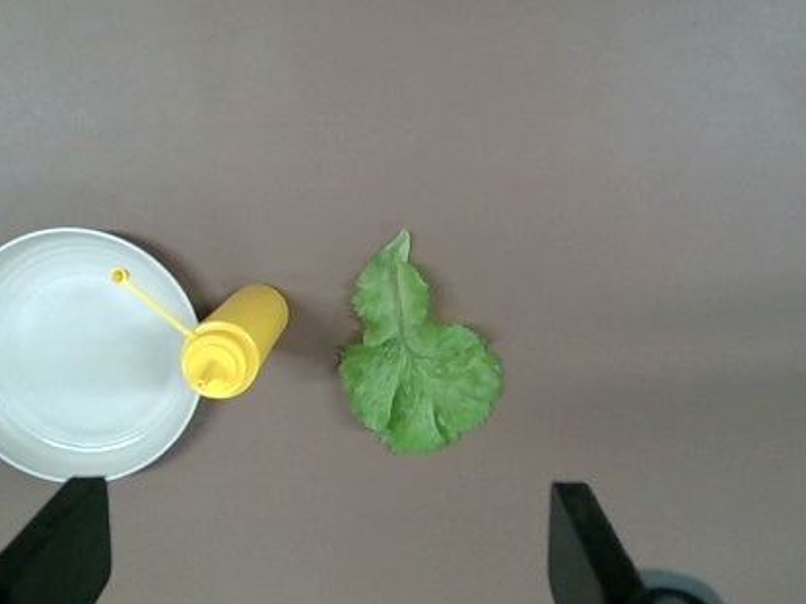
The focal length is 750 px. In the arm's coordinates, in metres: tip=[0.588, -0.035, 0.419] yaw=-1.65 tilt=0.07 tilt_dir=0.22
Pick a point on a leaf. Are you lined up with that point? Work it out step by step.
Leaf: pixel (422, 377)
Where the gripper would land: (376, 275)
Gap right in the picture ≈ 0.033 m
Gap up in the picture ≈ -0.079 m
Picture right, in the arm's axes = (cos(yaw), sin(yaw)) = (cos(-1.65), sin(-1.65)) = (-0.079, -0.997)
Picture up, in the arm's axes = (-sin(yaw), cos(yaw)) = (0.997, -0.079)
Move = gap right × picture right + gap up × picture up = 0.033 × (-0.079, -0.997) + (-0.079) × (0.997, -0.079) = (-0.081, -0.027) m
New position = tip + move = (0.588, -0.035) + (-0.081, -0.027) = (0.507, -0.062) m
Length of the move = √((-0.081)² + (-0.027)²) = 0.085 m
Lined up (within 0.02 m)? 0.085 ≥ 0.02, so no
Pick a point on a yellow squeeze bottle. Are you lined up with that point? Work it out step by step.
Yellow squeeze bottle: pixel (232, 340)
Where the gripper would land: (376, 275)
Gap right in the picture ≈ -0.083 m
Gap up in the picture ≈ -0.021 m
Picture right, in the arm's axes = (cos(yaw), sin(yaw)) = (cos(-1.65), sin(-1.65)) = (-0.079, -0.997)
Picture up, in the arm's axes = (-sin(yaw), cos(yaw)) = (0.997, -0.079)
Move = gap right × picture right + gap up × picture up = -0.083 × (-0.079, -0.997) + (-0.021) × (0.997, -0.079) = (-0.014, 0.084) m
New position = tip + move = (0.588, -0.035) + (-0.014, 0.084) = (0.574, 0.049) m
Length of the move = √((-0.014)² + 0.084²) = 0.085 m
Lined up (within 0.02 m)? 0.085 ≥ 0.02, so no
